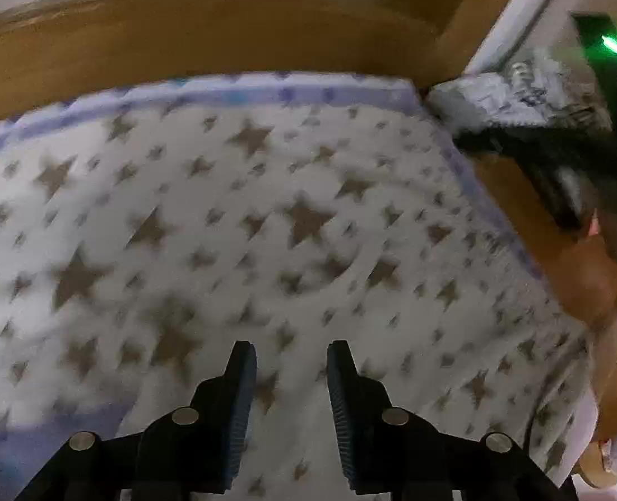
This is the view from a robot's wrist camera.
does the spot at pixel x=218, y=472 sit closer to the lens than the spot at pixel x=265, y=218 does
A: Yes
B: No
A: Yes
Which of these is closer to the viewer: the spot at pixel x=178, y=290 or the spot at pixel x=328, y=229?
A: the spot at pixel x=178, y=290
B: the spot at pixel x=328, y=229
A: the spot at pixel x=178, y=290
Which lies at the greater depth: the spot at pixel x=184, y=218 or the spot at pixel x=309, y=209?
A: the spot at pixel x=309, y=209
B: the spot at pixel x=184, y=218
A: the spot at pixel x=309, y=209
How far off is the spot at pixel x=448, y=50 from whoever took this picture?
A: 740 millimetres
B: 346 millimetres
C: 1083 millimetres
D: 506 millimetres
B: 346 millimetres
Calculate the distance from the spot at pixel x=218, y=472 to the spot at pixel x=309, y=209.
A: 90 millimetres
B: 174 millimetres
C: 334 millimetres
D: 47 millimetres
B: 174 millimetres
